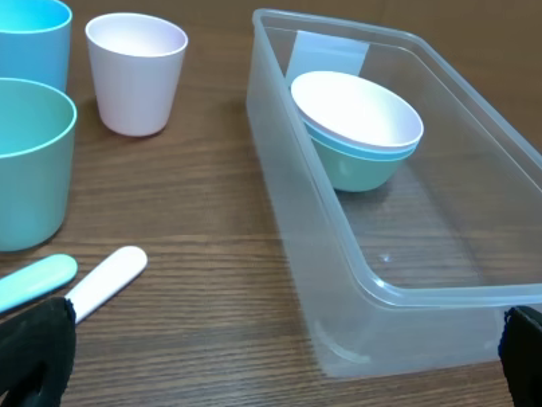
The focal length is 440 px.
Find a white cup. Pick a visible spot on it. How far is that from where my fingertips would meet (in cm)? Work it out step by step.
Where the fingertips would meet: pixel (287, 321), depth: about 9.5 cm
White cup: pixel (138, 98), depth: about 34.2 cm
Ahead = object depth - fingertip depth = 34.2 - 9.5 = 24.7 cm
Right of the fingertips: about -11.9 cm
Down from the fingertips: about -8.7 cm
Distance = sqrt(ahead^2 + right^2 + down^2) = sqrt(24.7^2 + (-11.9)^2 + (-8.7)^2) = 28.8 cm
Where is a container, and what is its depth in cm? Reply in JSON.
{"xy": [475, 238], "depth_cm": 36.2}
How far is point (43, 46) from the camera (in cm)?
31.3
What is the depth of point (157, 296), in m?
0.265
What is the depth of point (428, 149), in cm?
42.1
